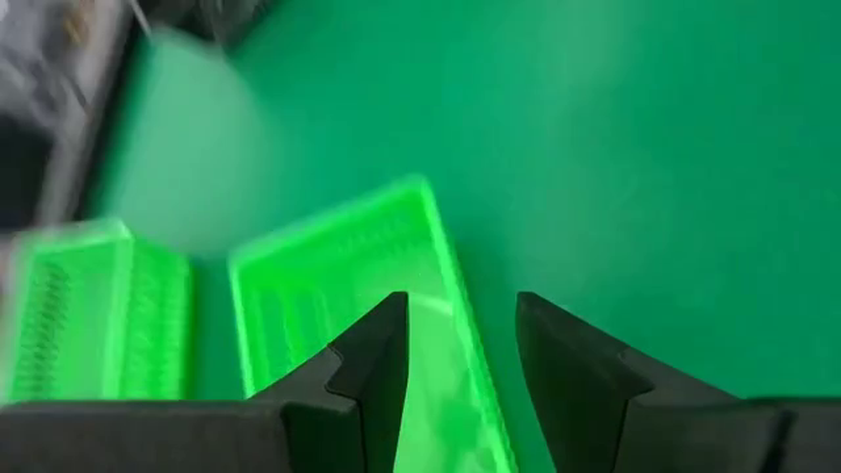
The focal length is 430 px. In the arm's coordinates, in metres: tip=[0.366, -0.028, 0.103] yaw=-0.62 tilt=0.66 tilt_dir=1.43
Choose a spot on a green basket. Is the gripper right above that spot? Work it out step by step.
Green basket: at (100, 304)
Spot straight below the gripper: (523, 328)
Error right in the picture ≈ -0.309 m
Error up in the picture ≈ 0.020 m
Picture right, in the arm's axes = (cos(yaw), sin(yaw)) = (cos(-0.62), sin(-0.62)) = (0.814, -0.581)
Picture up, in the arm's axes = (-sin(yaw), cos(yaw)) = (0.581, 0.814)
Move = error right · picture right + error up · picture up = -0.309 · (0.814, -0.581) + 0.020 · (0.581, 0.814) = (-0.240, 0.196) m
Goal = tip + move = (0.366, -0.028) + (-0.240, 0.196) = (0.126, 0.168) m
Length of the move = √((-0.240)² + 0.196²) = 0.310 m
Lined up (within 0.02 m)? 0.310 ≥ 0.02, so no
